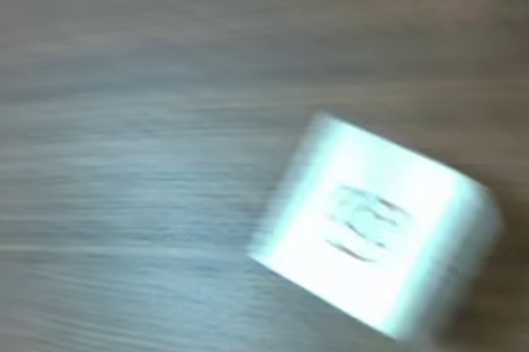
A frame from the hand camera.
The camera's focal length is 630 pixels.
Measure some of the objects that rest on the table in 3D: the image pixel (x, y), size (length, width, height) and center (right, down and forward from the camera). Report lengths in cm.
- white cube: [393, 237]; [5.2, 3.2, 3.1]; [1.8, 0.8, 12.7] cm

